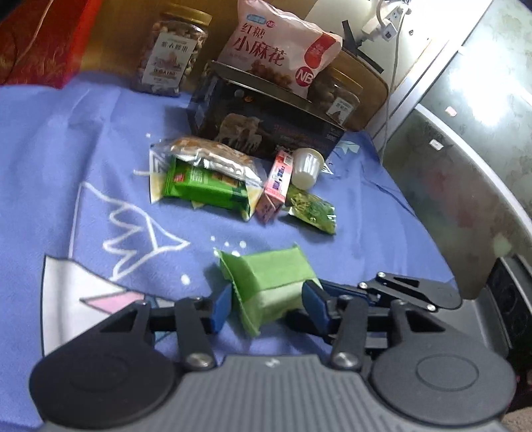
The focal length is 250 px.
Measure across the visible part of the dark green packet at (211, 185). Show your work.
True size ≈ 7.1 cm
Edges: (166, 176), (247, 193)
Size in pixels = √((247 - 166)² + (193 - 176)²) = 83 px
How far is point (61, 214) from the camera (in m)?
0.121
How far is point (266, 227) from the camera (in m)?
0.227
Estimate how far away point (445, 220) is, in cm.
56.4
